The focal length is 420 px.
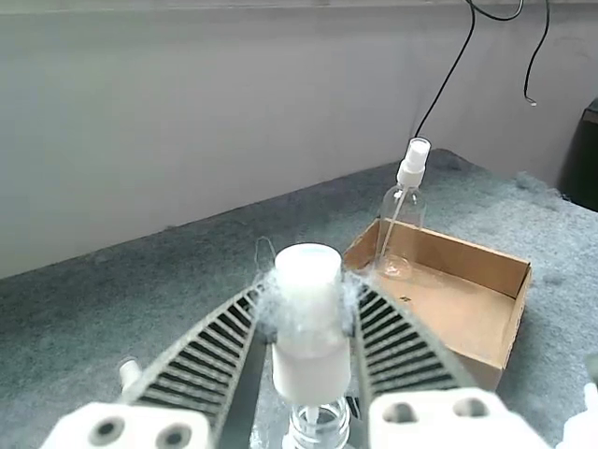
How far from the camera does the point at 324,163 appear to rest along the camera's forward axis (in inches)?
24.04

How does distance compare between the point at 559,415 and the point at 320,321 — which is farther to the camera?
the point at 559,415

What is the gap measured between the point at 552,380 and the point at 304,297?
311 mm

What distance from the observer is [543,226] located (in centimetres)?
53.1

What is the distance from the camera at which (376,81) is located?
59.5cm

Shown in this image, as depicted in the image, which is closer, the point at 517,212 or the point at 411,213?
the point at 411,213

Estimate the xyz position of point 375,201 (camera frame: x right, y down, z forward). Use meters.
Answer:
(0.105, -0.032, 0.579)

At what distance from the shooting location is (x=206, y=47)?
0.435 meters

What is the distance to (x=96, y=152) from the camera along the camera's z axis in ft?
1.375

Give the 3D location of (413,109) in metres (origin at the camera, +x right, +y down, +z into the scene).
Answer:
(0.182, -0.182, 0.670)

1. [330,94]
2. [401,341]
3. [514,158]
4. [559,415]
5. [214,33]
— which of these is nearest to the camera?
[401,341]

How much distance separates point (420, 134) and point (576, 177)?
0.643 m

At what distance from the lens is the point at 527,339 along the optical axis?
1.211ft

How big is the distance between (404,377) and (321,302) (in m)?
0.030

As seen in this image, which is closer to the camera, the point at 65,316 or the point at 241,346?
the point at 241,346

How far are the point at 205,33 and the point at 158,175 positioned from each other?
15.6 cm

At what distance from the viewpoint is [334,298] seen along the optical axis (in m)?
0.114

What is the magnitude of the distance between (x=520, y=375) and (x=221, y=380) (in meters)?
0.321

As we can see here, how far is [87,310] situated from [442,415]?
380 mm

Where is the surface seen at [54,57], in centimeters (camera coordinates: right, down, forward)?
(-20.9, -14.3, 36.3)

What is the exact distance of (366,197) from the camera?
58.8cm

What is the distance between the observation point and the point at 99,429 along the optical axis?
0.247ft

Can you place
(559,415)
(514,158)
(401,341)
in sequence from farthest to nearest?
(514,158) → (559,415) → (401,341)
